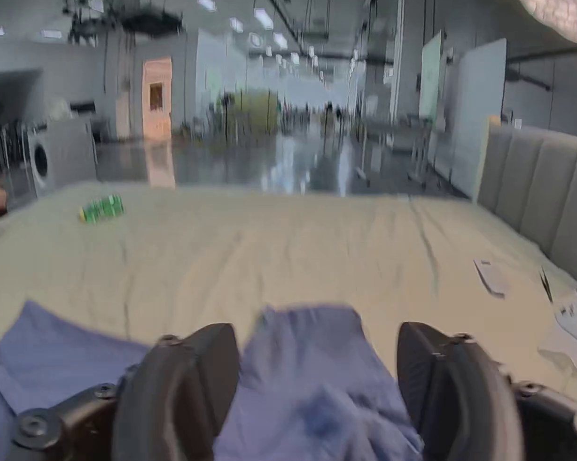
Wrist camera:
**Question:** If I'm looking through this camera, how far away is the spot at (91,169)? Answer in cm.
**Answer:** It's 234.2 centimeters away.

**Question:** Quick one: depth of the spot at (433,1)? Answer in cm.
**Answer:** About 376.3 centimeters from the camera.

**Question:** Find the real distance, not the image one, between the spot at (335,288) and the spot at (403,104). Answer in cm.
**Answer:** 578.2 centimeters

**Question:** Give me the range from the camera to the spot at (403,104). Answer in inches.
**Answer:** Maybe 195.0 inches.

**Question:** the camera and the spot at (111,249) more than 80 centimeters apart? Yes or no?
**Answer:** no

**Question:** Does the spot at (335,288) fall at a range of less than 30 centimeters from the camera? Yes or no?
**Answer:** no

